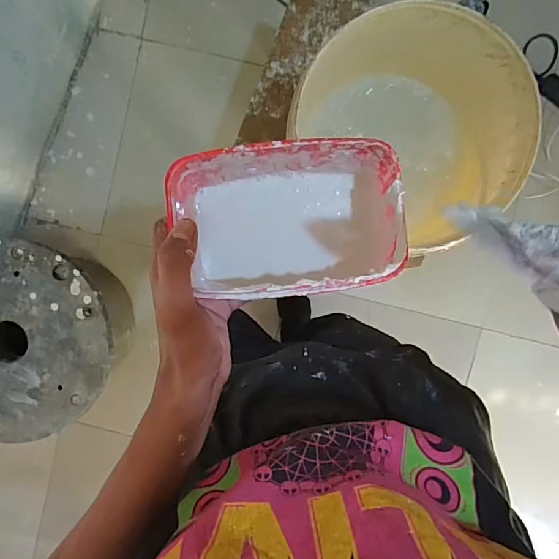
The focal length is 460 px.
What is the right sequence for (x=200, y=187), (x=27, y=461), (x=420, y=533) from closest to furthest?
(x=420, y=533) → (x=200, y=187) → (x=27, y=461)

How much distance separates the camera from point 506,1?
130.5cm

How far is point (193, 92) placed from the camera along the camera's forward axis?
1415 millimetres

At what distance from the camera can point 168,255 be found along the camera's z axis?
28.2 centimetres

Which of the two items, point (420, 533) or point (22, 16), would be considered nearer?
point (420, 533)

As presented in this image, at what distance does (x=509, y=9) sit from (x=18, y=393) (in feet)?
5.451

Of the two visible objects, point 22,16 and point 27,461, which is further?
point 27,461

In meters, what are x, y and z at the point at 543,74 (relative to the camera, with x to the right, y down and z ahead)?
(0.736, -0.571, 1.307)

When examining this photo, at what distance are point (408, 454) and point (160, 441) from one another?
178 millimetres

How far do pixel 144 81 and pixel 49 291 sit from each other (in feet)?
2.357

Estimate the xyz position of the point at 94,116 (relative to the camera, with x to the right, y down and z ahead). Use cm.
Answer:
(-56.8, -49.9, 139.0)

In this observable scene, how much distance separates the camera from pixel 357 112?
0.766 meters

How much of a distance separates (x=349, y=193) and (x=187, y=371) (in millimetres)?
185

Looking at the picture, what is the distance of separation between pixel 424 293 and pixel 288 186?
3.560 feet

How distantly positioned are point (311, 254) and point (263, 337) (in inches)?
25.49

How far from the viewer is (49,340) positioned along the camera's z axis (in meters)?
1.089

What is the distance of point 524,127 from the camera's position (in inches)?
23.43

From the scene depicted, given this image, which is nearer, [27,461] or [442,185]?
[442,185]

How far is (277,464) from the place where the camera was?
30.0 cm

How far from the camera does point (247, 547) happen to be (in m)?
0.243

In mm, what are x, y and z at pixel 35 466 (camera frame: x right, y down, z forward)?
(-834, 641, 1523)

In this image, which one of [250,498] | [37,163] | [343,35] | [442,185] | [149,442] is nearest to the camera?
[250,498]

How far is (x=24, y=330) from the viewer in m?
1.089
